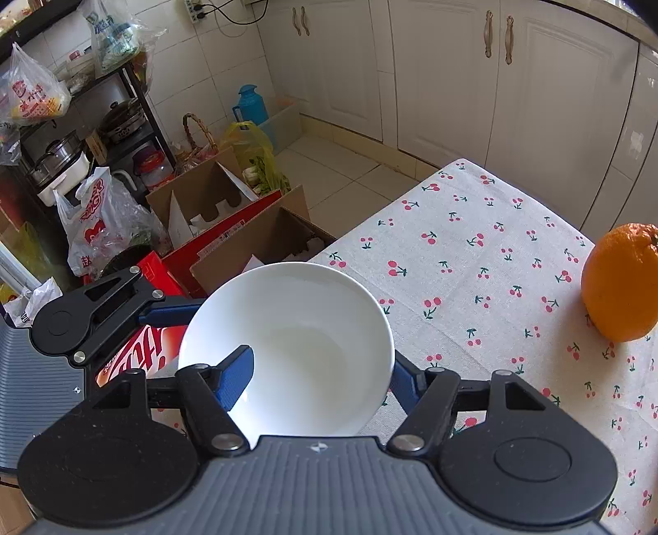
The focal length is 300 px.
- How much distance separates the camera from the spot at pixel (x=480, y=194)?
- 26.4 centimeters
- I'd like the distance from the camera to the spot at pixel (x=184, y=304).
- 16.0 centimeters
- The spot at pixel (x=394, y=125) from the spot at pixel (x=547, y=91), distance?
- 63.6 centimeters
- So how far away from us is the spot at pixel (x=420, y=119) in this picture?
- 92.5 centimeters
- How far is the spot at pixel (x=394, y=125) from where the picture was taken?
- 104.9 centimeters
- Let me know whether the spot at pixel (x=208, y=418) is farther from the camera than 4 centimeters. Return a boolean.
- true
